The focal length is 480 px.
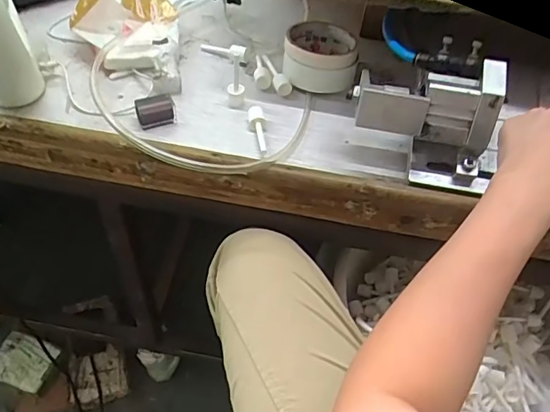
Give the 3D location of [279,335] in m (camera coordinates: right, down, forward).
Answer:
(0.004, 0.121, 0.451)

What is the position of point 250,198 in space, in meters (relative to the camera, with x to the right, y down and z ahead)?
(-0.027, -0.008, 0.523)

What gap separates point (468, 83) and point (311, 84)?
192 mm

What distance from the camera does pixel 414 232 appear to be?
51.4 centimetres

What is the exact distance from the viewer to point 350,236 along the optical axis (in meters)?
0.539

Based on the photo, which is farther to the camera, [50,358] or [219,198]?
[50,358]

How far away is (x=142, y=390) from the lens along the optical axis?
1030mm

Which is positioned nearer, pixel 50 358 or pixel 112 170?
pixel 112 170

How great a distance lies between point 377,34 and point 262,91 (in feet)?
0.655

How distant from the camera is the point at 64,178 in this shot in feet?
1.805

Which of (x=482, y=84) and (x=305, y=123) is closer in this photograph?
(x=482, y=84)

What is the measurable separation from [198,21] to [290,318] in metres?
0.427

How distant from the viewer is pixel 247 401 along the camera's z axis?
1.456ft

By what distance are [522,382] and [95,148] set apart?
578 millimetres

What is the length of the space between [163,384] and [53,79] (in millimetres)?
704

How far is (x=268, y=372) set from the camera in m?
0.432

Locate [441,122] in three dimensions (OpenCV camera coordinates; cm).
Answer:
(15.3, -7.7, 44.8)

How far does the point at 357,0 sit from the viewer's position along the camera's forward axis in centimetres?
50.3

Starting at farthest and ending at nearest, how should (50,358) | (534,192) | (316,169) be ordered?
1. (50,358)
2. (316,169)
3. (534,192)

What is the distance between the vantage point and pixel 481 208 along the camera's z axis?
34.8 centimetres

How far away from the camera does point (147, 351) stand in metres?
0.944

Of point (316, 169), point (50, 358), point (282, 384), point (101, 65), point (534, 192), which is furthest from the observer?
point (50, 358)

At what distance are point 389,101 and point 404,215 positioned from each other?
124mm
